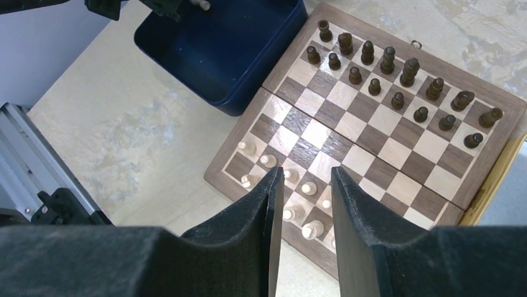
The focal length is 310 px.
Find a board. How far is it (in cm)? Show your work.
Pixel: (426, 151)
Edges: (296, 38), (497, 157)
Span in the image = sqrt((497 - 296)^2 + (157 - 38)^2) = 234 px
Physical span: about 28.4 cm
Distance from the camera = focal length * physical span / span in the image = 310 * 28.4 / 234 = 37.6 cm
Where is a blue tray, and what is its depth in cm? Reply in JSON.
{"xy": [218, 49], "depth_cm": 46.5}
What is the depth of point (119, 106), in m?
0.482
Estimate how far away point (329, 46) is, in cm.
40.7
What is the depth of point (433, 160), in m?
0.356
